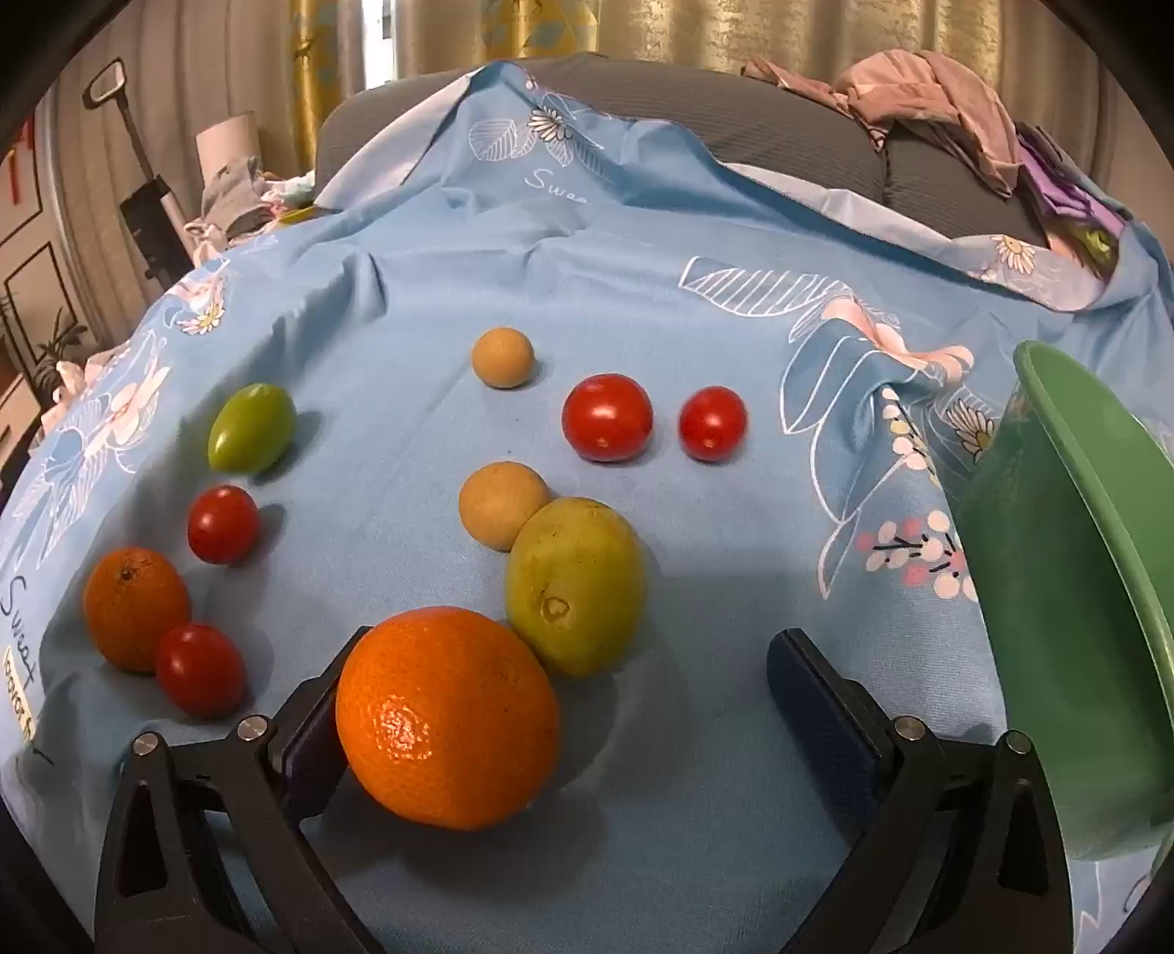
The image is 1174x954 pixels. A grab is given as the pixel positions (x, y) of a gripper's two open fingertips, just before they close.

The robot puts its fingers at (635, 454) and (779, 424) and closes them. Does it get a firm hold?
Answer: No

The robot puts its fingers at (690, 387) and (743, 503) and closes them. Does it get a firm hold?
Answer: Yes

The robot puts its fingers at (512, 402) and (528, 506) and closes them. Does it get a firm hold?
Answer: No

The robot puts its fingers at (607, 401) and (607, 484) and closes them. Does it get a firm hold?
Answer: Yes

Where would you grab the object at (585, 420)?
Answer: [[542, 439], [664, 427]]

